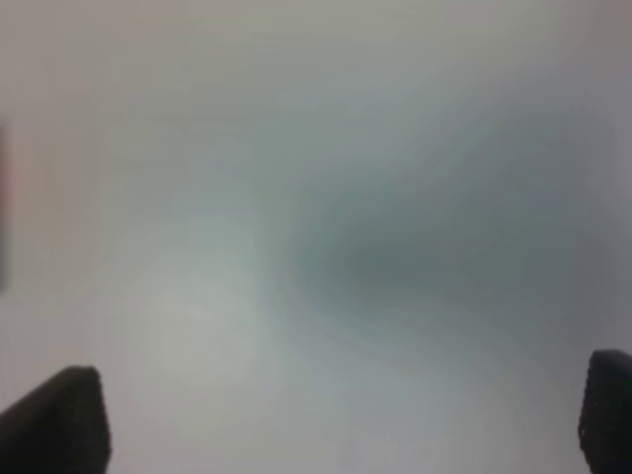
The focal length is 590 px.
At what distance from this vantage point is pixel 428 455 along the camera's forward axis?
0.937ft

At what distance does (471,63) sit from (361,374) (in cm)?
15.6

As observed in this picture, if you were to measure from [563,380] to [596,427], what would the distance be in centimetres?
18.2

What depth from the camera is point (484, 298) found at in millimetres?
283

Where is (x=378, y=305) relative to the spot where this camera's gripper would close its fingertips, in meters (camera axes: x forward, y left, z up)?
(0.166, -0.027, -0.001)

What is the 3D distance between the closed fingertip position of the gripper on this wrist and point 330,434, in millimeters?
179

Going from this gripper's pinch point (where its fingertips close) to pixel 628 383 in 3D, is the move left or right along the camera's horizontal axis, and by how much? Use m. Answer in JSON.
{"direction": "right", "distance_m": 0.049}

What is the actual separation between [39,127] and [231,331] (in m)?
0.136

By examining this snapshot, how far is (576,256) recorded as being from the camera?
0.280 m

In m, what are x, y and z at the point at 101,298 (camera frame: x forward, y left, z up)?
(0.292, 0.103, -0.028)

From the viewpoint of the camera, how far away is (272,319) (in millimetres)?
288

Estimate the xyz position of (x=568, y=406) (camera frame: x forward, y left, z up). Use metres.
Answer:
(0.282, -0.120, -0.078)

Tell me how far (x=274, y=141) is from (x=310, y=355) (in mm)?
104

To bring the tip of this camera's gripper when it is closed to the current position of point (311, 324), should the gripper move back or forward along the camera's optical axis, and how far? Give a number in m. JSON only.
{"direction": "forward", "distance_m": 0.167}

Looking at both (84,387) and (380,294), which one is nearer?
(84,387)

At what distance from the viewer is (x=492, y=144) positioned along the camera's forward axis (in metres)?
0.280

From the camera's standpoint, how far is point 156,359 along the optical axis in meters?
0.291

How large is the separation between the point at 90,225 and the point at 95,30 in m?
0.094

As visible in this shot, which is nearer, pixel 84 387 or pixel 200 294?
pixel 84 387

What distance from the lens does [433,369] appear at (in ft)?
0.934

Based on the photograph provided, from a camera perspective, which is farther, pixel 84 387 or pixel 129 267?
pixel 129 267

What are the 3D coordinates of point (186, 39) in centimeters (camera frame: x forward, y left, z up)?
(28.6, 6.1, 9.6)

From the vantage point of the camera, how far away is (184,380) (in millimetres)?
291

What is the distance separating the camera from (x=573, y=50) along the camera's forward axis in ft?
0.909

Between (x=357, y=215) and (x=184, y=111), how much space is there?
0.320 ft
